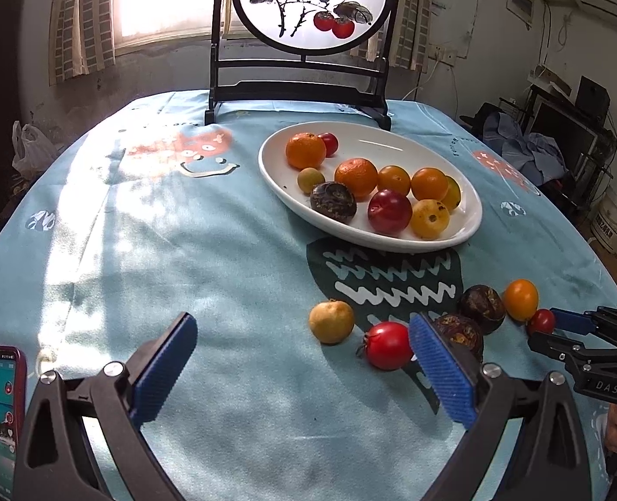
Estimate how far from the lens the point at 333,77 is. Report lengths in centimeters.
98.3 centimeters
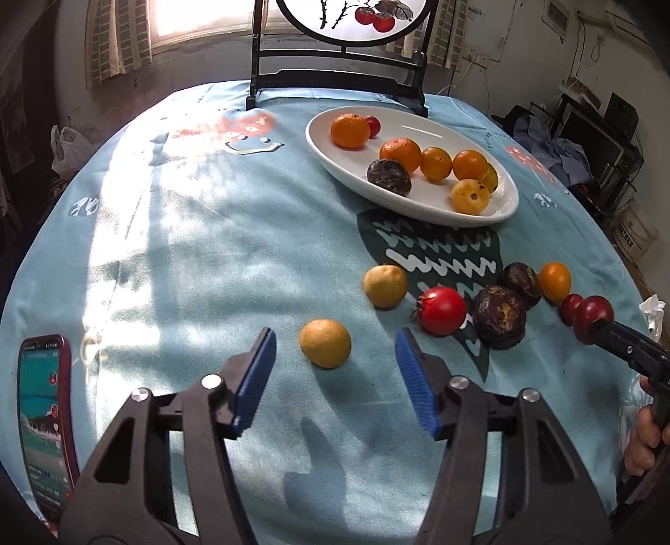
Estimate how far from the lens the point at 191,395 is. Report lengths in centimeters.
6.3 centimeters
